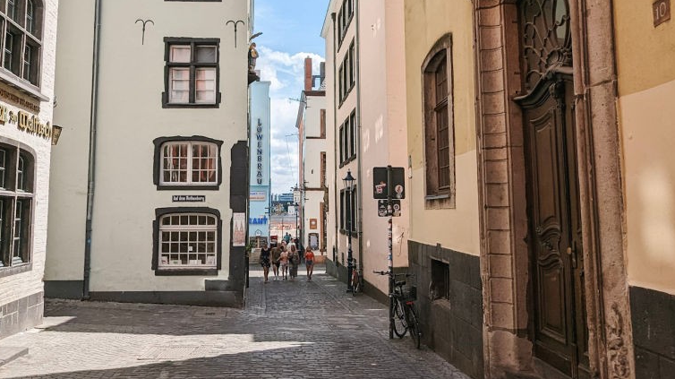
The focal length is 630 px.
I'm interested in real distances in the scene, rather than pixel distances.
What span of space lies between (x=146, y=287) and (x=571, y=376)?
12897 millimetres

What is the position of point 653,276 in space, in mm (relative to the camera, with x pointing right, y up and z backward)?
(2113, -577, -4464)

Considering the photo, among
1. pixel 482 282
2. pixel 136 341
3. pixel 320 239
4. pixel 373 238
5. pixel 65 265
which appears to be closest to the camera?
pixel 482 282

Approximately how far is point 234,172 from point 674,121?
13735 mm

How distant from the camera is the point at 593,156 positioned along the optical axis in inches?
203

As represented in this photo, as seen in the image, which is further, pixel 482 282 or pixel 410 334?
pixel 410 334

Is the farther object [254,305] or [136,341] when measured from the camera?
[254,305]

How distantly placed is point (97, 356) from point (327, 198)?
2394cm

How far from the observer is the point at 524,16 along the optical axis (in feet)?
24.7

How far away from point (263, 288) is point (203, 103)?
27.2 ft

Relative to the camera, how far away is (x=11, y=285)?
10819 mm

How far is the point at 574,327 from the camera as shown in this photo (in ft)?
20.4

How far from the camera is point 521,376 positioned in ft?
22.9

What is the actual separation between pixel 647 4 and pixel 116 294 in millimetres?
15290

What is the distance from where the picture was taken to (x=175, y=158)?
1725 centimetres

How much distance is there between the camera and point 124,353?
9.62m

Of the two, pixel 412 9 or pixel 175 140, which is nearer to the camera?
pixel 412 9

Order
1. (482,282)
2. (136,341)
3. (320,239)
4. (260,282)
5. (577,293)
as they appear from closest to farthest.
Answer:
1. (577,293)
2. (482,282)
3. (136,341)
4. (260,282)
5. (320,239)

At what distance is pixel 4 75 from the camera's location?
10.1 m

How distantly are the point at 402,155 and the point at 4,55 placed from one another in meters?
10.9

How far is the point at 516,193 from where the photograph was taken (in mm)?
7470

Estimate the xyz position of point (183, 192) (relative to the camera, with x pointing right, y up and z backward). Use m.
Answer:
(-4.27, -0.07, -17.01)

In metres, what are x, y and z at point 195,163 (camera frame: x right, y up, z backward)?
(-3.98, 0.73, -17.24)
